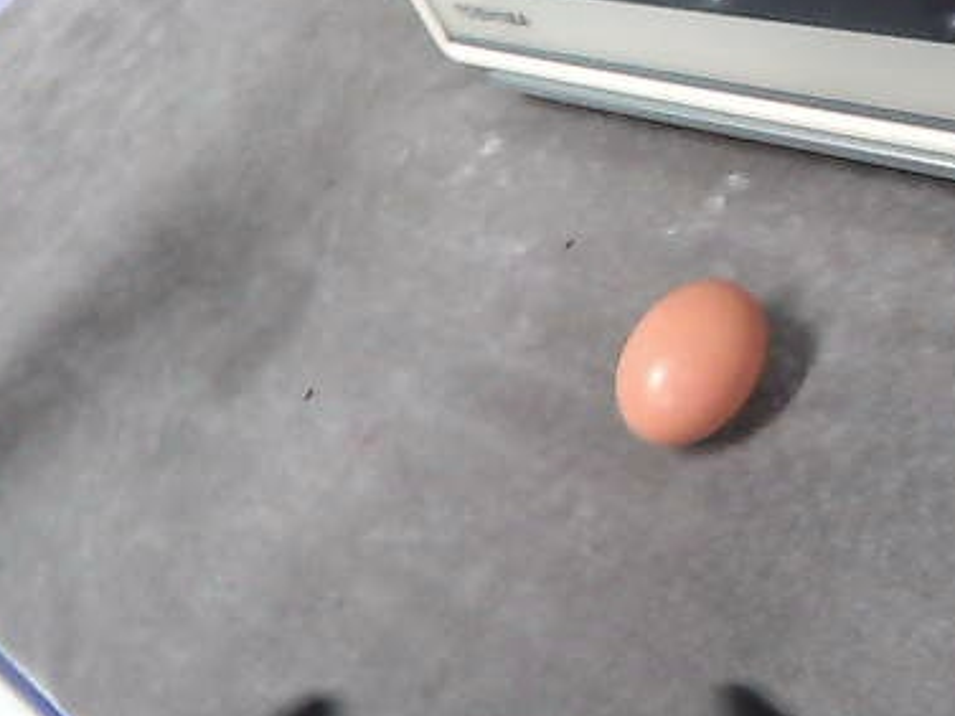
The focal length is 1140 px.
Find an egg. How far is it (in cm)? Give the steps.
Location: (694, 354)
Endpoints: (641, 438), (741, 288)
Span in pixels = √((741 − 641)² + (438 − 288)²) = 180 px
Actual span ≈ 5.7 cm
Distance from the camera = focal length × actual span ÷ span in pixels = 1140 × 5.7 ÷ 180 = 36.1 cm
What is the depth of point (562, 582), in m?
0.371
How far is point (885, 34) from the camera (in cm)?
34.0
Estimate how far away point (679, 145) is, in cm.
45.3
